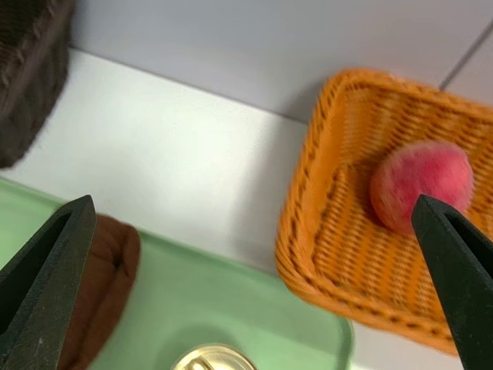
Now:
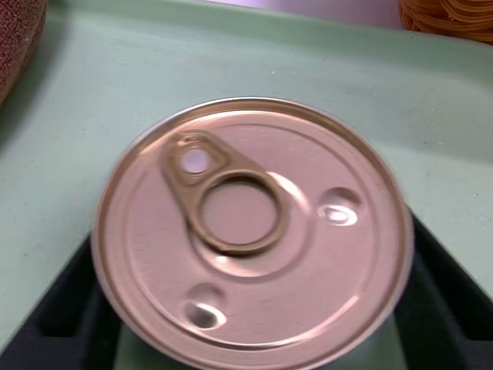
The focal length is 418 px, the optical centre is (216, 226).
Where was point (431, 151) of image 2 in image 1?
[301, 341]
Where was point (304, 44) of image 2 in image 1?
[254, 275]
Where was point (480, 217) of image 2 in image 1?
out of view
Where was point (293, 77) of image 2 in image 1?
[247, 293]
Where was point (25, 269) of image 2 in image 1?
out of view
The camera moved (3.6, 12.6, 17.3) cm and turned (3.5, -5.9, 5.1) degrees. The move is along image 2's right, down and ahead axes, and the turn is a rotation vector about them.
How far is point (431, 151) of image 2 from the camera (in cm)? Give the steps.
In image 1: (301, 341)
Lens distortion: small
With the camera's turn undone = (301, 341) rotated by (-3.5, 5.9, -5.1) degrees = (361, 362)
Parallax in y = 362 − 151 = 211 px
Pixels from centre = 362 − 226 = 136 px
Depth = (focal length × move down − pixels from centre × move ahead) ÷ parallax = (418 × 12.6 − 136 × 17.3) ÷ 211 = (5266.8 − 2352.8) ÷ 211 = 2914 ÷ 211 = 13.8 cm
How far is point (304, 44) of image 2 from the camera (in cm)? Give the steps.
In image 1: (254, 275)
Lens distortion: small
With the camera's turn undone = (254, 275) rotated by (-3.5, 5.9, -5.1) degrees = (304, 296)
Parallax in y = 296 − 44 = 252 px
Pixels from centre = 296 − 226 = 70 px
Depth = (focal length × move down − pixels from centre × move ahead) ÷ parallax = (418 × 12.6 − 70 × 17.3) ÷ 252 = (5266.8 − 1211) ÷ 252 = 4055.8 ÷ 252 = 16.1 cm
